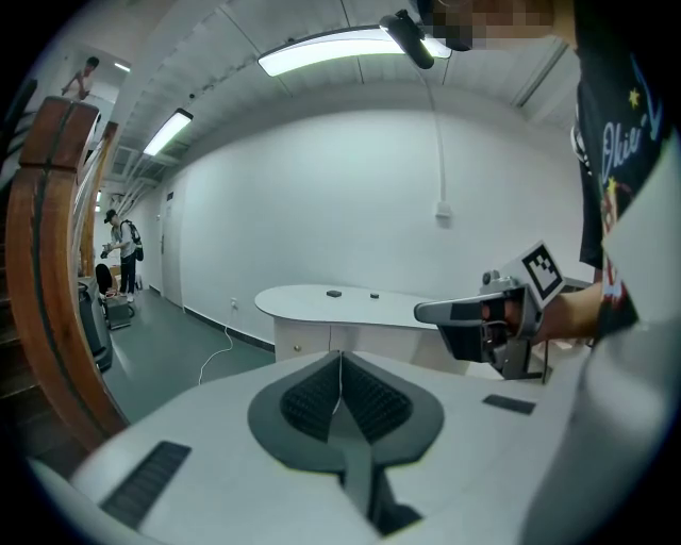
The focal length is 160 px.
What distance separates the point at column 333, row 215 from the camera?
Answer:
The camera is 113.9 cm from the point at column 333, row 215.
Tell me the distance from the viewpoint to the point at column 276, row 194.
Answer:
The depth is 125.3 cm.
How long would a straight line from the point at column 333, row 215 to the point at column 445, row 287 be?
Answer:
It's about 94.5 cm.
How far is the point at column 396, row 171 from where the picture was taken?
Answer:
98.4 cm, roughly.
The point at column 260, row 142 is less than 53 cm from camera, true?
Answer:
Nope.
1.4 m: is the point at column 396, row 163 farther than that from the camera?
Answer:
Nope.
